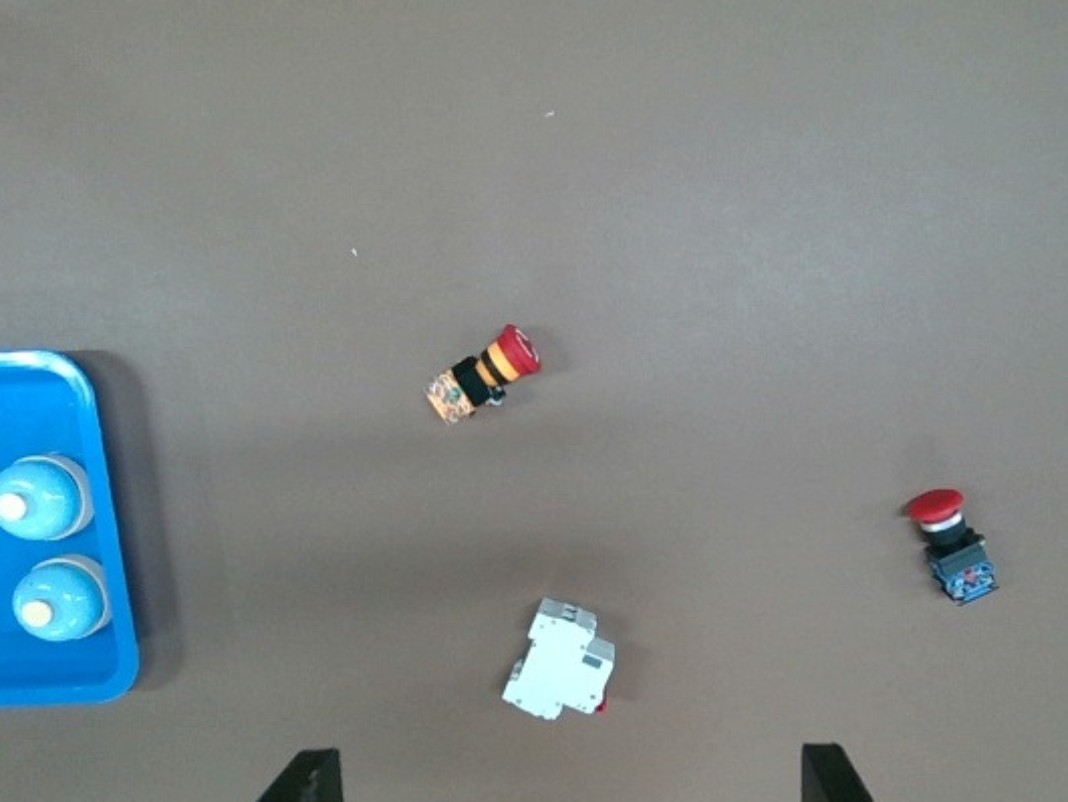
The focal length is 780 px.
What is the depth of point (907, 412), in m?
0.560
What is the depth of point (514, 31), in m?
0.522
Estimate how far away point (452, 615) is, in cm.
59.7
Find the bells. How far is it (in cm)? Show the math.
Pixel: (37, 496)
Edge pixels: (36, 455), (44, 541)
Size in pixels = sqrt((44 - 36)**2 + (541 - 455)**2) = 86 px
Real size ~ 6.2 cm
Distance = focal length * real size / size in pixels = 780 * 6.2 / 86 = 56.2 cm
